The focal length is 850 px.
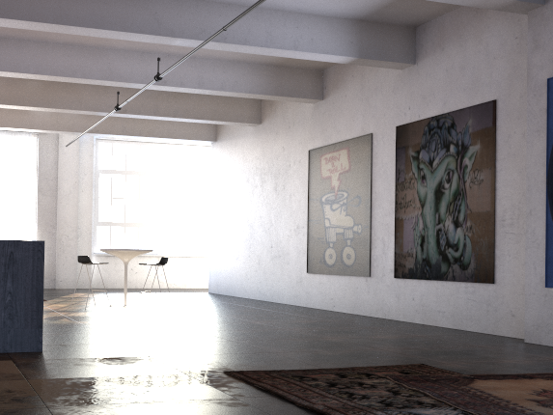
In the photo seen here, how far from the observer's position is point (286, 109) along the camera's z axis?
51.8ft

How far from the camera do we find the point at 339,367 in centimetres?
660

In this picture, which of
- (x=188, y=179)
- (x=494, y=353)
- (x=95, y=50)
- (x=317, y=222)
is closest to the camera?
(x=494, y=353)

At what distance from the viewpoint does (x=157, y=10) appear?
10281mm

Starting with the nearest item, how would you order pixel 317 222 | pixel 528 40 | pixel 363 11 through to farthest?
pixel 528 40 < pixel 363 11 < pixel 317 222

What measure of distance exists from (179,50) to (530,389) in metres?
9.01

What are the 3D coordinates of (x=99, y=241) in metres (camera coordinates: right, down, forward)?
(-4.46, 0.87, 21.51)

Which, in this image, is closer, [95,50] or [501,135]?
[501,135]

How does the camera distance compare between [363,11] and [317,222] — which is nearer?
[363,11]

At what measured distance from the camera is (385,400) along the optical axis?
16.4ft

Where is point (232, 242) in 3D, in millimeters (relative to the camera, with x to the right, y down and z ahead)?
(-956, 761, 18350)

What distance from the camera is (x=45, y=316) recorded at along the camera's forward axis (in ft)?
37.9

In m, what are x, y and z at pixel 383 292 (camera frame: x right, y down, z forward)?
(1.53, 1.22, 12.14)

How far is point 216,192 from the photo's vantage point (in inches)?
766

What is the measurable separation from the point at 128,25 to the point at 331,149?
4749 millimetres

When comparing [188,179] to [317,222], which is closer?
[317,222]

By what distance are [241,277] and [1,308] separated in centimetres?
1061

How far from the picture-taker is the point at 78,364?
21.4ft

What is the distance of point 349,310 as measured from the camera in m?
13.1

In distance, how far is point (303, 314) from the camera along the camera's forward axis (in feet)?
41.9

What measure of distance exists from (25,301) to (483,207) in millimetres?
5386

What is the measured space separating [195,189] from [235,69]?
9074 millimetres

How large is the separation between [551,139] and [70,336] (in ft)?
17.3
